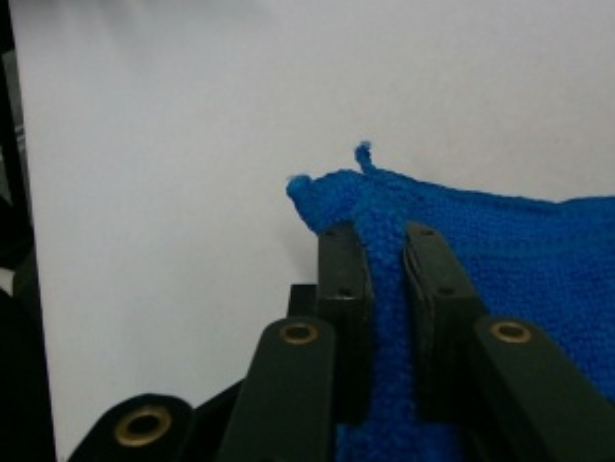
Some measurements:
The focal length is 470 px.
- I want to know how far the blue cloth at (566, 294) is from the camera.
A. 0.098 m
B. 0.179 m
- A.
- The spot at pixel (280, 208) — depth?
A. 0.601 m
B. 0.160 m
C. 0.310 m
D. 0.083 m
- B.
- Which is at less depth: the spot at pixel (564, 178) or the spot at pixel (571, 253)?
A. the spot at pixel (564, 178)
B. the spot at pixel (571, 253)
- B.
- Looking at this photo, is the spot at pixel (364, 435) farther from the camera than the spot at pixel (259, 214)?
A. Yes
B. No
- B.
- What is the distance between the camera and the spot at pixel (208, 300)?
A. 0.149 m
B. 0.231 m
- A.
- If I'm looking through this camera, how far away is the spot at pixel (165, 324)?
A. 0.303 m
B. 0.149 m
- B.
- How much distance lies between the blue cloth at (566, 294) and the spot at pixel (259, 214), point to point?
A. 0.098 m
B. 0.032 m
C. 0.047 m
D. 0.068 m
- A.
